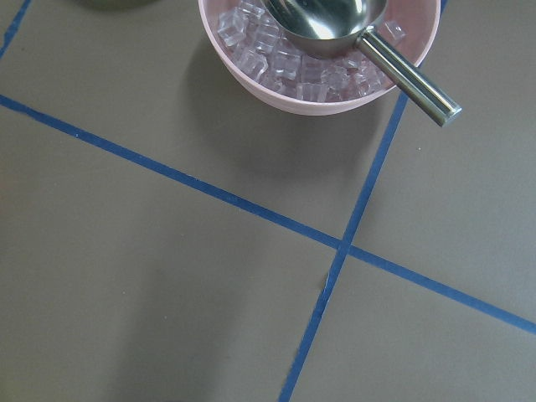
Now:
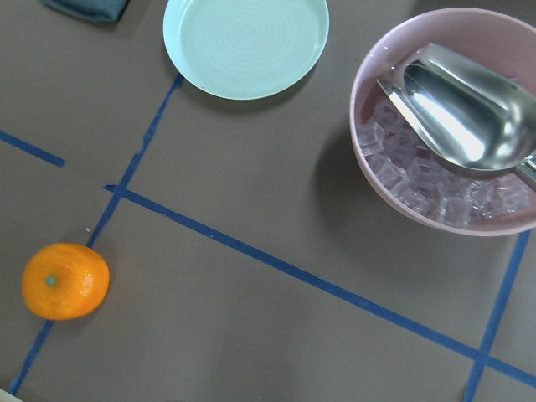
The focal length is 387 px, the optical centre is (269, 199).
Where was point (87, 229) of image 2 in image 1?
out of view
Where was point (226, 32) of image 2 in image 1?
out of view
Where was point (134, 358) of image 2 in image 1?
out of view
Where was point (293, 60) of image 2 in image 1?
out of view
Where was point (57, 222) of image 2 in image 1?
out of view
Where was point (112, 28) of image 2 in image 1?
out of view
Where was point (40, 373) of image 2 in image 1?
out of view
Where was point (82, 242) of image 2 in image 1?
out of view
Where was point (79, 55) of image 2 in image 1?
out of view
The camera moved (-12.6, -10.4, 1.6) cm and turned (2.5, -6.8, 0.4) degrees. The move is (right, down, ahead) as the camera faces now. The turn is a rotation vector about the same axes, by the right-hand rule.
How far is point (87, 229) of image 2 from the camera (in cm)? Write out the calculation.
Match in image 1: out of view, so can't triangulate
Estimated depth ~ 41.2 cm
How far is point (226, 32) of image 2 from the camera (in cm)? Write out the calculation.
Match in image 1: out of view, so can't triangulate
Estimated depth ~ 44.2 cm
